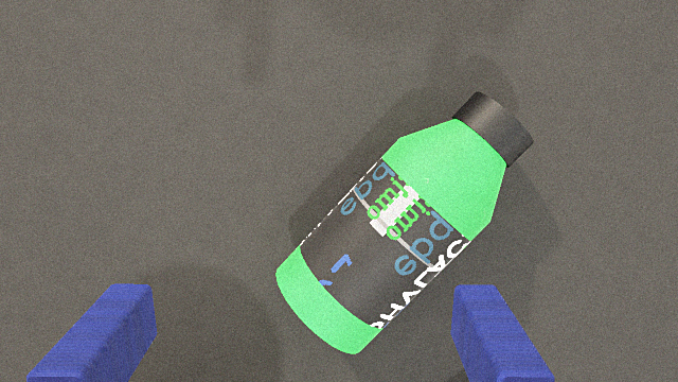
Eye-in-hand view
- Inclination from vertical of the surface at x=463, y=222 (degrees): 58
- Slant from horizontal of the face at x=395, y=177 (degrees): 42
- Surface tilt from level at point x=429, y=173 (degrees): 21
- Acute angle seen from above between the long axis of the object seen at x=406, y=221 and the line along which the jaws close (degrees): 48
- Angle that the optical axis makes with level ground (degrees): 82
